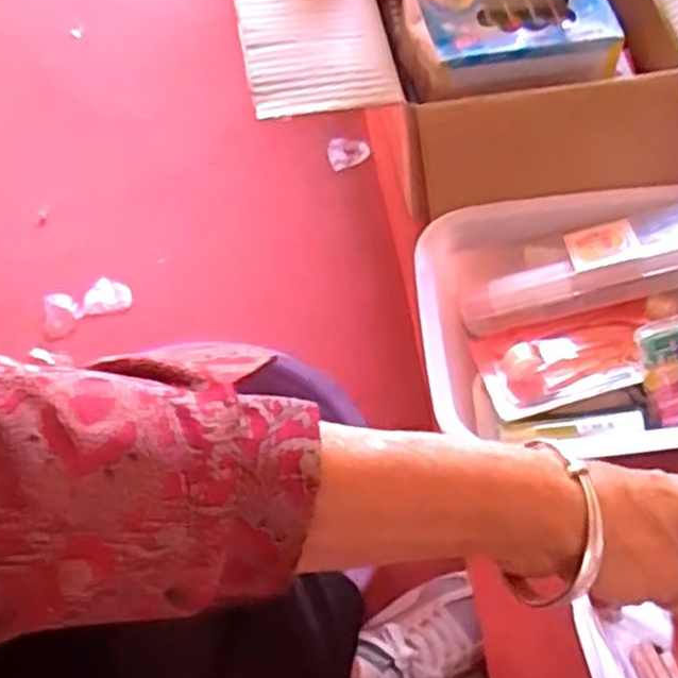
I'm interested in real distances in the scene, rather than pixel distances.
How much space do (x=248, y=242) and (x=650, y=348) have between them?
0.59m

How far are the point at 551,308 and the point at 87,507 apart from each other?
43.8 cm

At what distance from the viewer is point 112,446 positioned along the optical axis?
25.9 cm

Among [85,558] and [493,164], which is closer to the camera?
[85,558]

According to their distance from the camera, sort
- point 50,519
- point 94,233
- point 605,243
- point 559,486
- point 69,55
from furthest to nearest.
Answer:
point 69,55 → point 94,233 → point 605,243 → point 559,486 → point 50,519

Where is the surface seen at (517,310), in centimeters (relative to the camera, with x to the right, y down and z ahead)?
(13.3, -2.1, 62.4)

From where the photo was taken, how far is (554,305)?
0.62 meters

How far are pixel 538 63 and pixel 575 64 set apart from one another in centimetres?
3.1

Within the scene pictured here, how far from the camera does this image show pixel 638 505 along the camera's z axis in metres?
0.29

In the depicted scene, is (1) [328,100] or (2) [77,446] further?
(1) [328,100]

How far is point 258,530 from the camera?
0.889 ft

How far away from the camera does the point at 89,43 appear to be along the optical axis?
117.7cm

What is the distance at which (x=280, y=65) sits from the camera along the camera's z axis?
0.66 m

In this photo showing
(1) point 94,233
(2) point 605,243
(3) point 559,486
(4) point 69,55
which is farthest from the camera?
(4) point 69,55

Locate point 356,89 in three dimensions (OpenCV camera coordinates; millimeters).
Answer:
(16, -182, 646)

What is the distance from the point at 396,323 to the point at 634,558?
0.75 m

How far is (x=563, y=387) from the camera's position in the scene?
59.3 centimetres

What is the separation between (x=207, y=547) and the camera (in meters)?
0.27

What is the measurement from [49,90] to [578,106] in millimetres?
722

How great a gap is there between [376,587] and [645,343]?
0.31 meters

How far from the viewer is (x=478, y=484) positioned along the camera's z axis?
280mm

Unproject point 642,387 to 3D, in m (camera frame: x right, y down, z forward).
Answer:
(0.214, 0.034, 0.572)

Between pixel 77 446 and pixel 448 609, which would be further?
pixel 448 609
